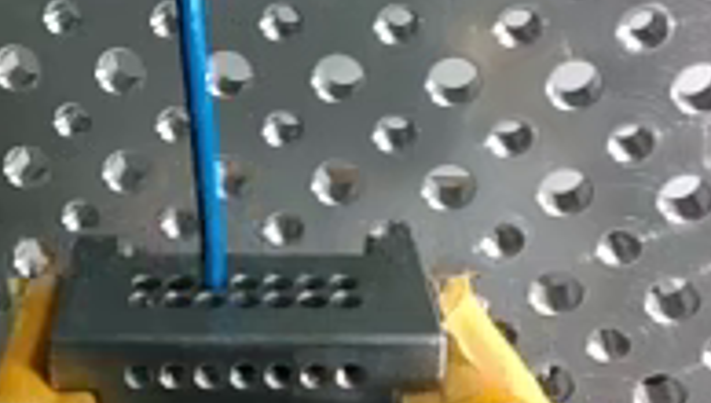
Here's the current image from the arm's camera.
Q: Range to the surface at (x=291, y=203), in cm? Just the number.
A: 20.7
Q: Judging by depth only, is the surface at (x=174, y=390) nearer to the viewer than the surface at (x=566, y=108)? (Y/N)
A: Y
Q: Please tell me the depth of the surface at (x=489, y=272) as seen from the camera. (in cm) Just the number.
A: 21.0
